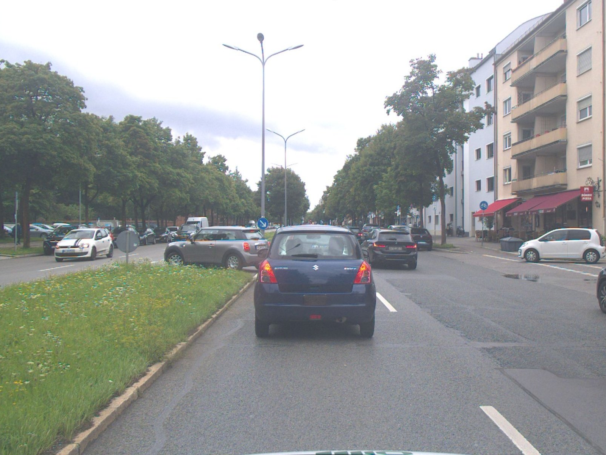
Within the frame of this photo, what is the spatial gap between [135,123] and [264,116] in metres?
28.0

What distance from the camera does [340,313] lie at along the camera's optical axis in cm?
796

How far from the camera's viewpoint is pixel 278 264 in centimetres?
810

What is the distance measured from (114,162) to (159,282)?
35742 mm

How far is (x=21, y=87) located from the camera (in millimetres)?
36657

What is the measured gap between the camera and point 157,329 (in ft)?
22.4

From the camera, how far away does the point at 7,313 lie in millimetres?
8889

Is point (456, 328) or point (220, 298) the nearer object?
point (456, 328)

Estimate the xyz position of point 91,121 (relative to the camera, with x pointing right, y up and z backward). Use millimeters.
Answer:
(-12923, 6144, -37974)

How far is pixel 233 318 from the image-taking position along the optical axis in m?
10.1

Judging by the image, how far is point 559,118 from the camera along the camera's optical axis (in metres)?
42.8

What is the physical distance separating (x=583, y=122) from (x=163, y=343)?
35.7 metres

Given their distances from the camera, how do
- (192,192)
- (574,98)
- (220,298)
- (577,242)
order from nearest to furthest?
(220,298) < (577,242) < (574,98) < (192,192)

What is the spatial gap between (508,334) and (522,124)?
42.5m

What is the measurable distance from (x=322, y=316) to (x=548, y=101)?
1476 inches

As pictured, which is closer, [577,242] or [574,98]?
[577,242]

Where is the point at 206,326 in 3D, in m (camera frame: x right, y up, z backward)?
(-1.38, -1.35, -8.90)

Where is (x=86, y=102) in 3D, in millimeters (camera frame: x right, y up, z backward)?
(-13622, 7501, -39250)

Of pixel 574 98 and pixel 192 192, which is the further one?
pixel 192 192

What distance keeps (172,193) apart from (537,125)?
3546cm

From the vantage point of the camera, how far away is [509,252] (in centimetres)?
3360

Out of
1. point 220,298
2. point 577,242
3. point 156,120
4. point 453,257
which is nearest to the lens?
point 220,298

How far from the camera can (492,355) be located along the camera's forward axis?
7.30m
